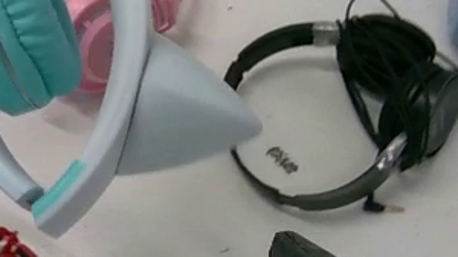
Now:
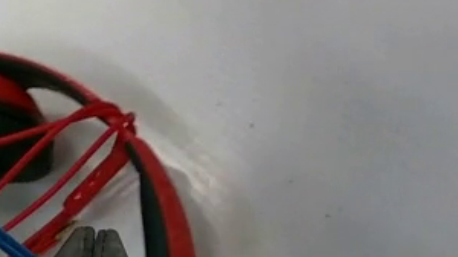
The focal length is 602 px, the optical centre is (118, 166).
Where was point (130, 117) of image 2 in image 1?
[15, 233]
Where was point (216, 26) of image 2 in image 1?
[51, 170]
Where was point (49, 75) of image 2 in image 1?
out of view
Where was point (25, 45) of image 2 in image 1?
out of view
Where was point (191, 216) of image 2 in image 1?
out of view
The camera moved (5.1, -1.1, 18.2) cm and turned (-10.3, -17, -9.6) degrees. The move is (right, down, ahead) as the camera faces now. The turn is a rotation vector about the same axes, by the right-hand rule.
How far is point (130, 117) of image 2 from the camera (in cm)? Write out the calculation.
In image 1: (15, 233)
Lens distortion: small
Without the rotation = (15, 233) rotated by (10.3, 17, 9.6) degrees = (194, 121)
Disparity in x = 194 - 130 = 64 px
Pixels from centre = 194 - 118 = 76 px
Depth = (focal length * move right - pixels from centre * move ahead) / disparity = (602 * 5.1 - 76 * 18.2) / 64 = (3070.2 - 1383.2) / 64 = 1687 / 64 = 26.4 cm
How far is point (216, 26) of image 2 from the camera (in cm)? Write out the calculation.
In image 1: (51, 170)
Lens distortion: small
Without the rotation = (51, 170) rotated by (10.3, 17, 9.6) degrees = (241, 64)
Disparity in y = 64 - 26 = 38 px
Pixels from centre = 64 - 166 = -102 px
Depth = (focal length * move down - pixels from centre * move ahead) / disparity = (602 * (-1.1) - (-102) * 18.2) / 38 = (-662.2 - (-1856.4)) / 38 = 1194.2 / 38 = 31.4 cm
